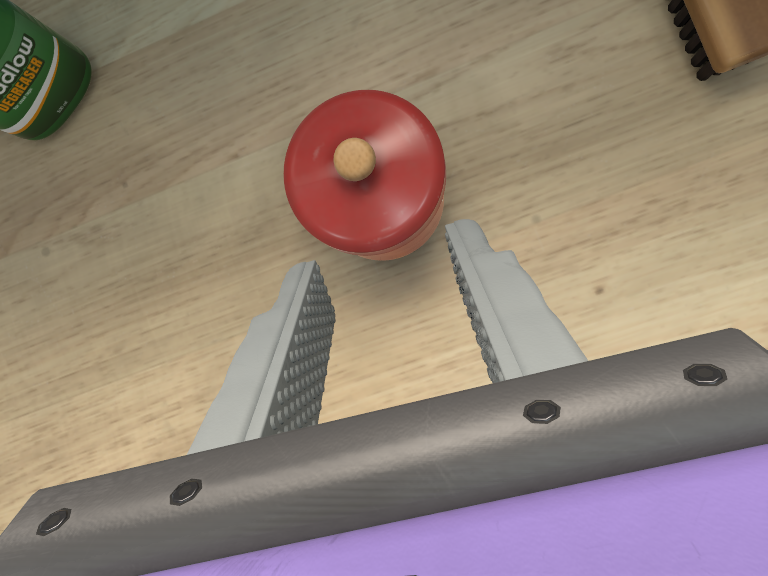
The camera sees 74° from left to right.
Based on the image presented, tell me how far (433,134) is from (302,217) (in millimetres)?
83

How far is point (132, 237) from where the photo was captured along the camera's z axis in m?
0.387

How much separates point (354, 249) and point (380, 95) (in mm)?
84

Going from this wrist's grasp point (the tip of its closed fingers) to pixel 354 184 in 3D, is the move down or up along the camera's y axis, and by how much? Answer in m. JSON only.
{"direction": "up", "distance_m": 0.049}

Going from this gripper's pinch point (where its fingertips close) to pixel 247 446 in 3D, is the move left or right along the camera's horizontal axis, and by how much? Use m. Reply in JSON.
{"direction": "left", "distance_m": 0.022}

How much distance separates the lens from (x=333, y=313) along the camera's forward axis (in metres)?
0.189

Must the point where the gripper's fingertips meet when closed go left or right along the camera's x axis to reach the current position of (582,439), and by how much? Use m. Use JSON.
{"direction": "right", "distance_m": 0.022}

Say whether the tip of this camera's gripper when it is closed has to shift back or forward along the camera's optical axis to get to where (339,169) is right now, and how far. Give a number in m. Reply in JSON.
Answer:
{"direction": "forward", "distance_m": 0.069}

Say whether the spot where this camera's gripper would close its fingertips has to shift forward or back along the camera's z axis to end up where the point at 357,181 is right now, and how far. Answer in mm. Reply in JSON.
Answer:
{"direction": "forward", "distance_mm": 84}

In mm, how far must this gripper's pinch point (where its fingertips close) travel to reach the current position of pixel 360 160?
88

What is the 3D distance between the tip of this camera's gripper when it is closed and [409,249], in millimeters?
150

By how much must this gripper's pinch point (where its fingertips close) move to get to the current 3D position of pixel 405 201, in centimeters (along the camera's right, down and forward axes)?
(1.0, -4.0, 8.3)

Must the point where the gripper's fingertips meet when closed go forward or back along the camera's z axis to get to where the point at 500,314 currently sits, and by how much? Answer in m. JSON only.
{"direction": "back", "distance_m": 0.073}

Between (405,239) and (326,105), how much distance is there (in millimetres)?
85

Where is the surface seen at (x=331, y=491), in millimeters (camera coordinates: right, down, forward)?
(-7, 26, 64)

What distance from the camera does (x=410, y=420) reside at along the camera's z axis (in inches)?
2.85

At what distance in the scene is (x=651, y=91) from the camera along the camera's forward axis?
0.339 meters

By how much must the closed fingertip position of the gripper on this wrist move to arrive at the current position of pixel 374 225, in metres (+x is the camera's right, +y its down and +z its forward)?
(-0.007, -0.027, 0.085)

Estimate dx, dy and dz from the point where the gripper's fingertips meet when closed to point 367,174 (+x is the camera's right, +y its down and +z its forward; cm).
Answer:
(-1.0, -5.1, 7.0)

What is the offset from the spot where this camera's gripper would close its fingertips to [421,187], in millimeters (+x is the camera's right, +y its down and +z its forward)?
(18, -47, 83)
